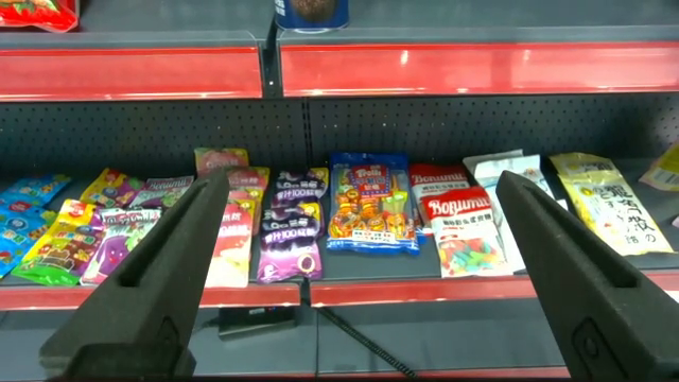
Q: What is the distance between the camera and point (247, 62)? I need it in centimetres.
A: Around 28.1 centimetres.
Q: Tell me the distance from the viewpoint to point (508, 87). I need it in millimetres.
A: Around 292 millimetres.
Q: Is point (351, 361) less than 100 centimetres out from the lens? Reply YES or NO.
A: YES.
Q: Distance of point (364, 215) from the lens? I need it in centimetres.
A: Around 63.1 centimetres.
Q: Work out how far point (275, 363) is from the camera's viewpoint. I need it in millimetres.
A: Around 846 millimetres.
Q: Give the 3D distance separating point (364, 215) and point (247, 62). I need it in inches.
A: Around 15.6 inches.
